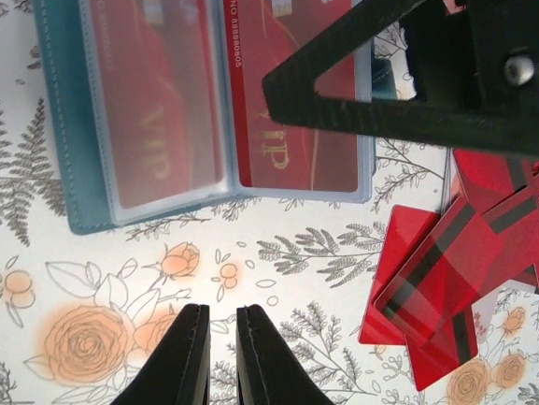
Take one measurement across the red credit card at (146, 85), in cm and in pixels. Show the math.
True size ≈ 3.0 cm
Edges: (102, 93), (176, 81)
Size in the image = √((176 - 102)² + (93 - 81)²) = 75 px
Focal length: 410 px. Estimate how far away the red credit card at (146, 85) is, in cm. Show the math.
Distance from the camera = focal length · true size / size in the image = 410 · 3.0 / 75 = 16.4 cm
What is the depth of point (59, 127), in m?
0.16
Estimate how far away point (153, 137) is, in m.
0.16
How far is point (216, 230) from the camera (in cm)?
19.9
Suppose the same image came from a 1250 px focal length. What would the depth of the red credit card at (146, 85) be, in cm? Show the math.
Distance from the camera = focal length · true size / size in the image = 1250 · 3.0 / 75 = 50.0 cm
